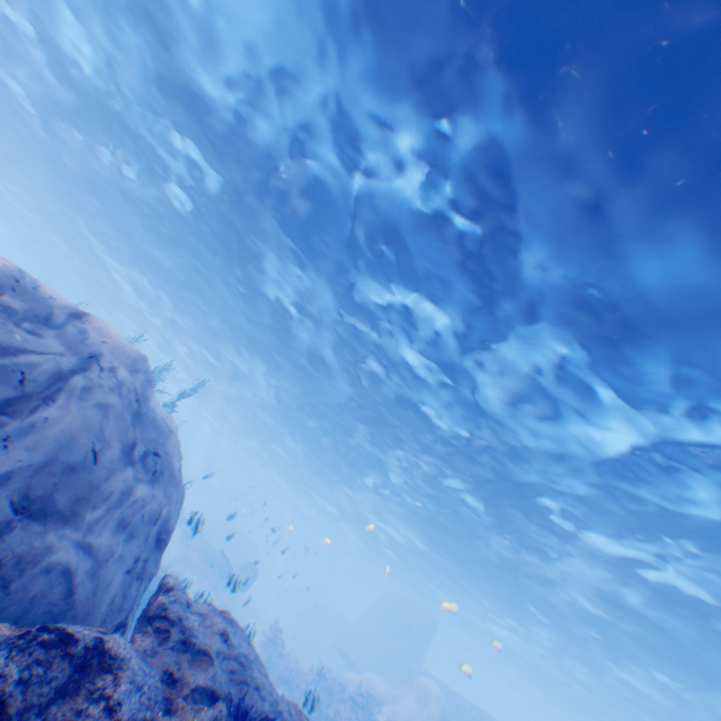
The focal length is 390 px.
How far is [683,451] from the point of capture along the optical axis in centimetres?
1013

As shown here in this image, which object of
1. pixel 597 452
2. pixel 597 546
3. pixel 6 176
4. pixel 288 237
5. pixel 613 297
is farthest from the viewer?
pixel 6 176

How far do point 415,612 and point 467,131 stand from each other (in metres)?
43.3

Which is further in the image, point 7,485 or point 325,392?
point 325,392

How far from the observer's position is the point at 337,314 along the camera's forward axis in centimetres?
1551

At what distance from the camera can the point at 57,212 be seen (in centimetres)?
2825

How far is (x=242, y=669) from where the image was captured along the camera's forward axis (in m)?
5.00

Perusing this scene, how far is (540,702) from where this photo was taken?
46.7 metres

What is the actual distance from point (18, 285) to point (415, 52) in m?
7.86

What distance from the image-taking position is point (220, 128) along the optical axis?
12.2 metres

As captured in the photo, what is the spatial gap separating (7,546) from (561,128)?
975 centimetres

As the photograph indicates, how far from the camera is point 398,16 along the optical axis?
7.22 meters

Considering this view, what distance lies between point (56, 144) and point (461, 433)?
82.1 ft

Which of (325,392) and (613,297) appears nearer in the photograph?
(613,297)

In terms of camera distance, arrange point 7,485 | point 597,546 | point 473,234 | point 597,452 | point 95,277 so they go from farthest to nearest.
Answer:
point 95,277, point 597,546, point 597,452, point 473,234, point 7,485

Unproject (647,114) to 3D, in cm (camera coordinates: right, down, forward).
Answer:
(462, -395, 610)

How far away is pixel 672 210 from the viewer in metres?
6.76

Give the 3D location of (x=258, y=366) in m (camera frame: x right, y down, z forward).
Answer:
(-6.57, 0.37, 25.26)

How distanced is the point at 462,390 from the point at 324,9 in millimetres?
11289

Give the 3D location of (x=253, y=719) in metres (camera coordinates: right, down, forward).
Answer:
(-1.11, 3.73, 4.15)

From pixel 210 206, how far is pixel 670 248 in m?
15.1

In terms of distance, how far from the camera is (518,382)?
12.0m

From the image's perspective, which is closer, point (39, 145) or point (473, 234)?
point (473, 234)
